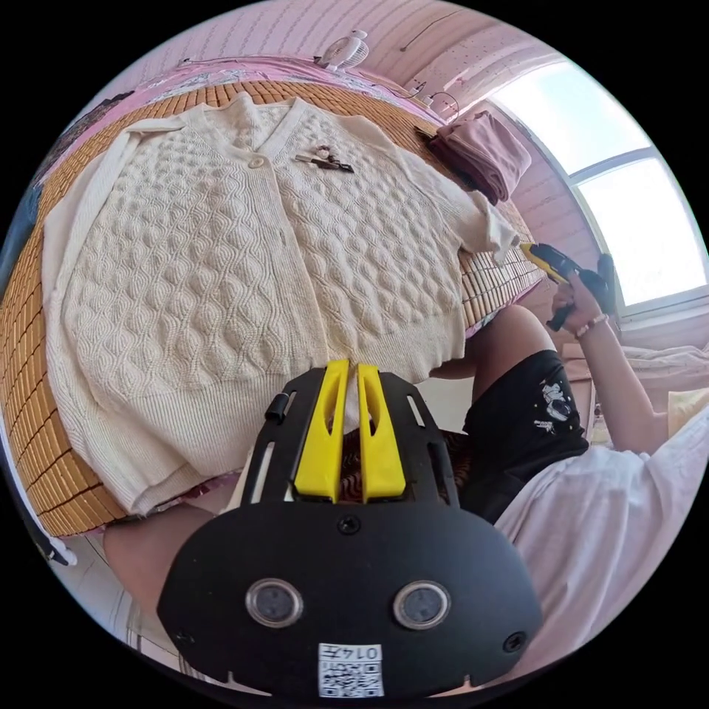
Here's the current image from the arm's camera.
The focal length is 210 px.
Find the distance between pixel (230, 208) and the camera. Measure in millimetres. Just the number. 134
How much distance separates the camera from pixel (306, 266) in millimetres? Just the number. 163
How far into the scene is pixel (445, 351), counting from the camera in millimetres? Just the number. 241
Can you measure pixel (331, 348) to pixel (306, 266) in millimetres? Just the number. 73
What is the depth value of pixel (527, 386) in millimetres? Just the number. 234
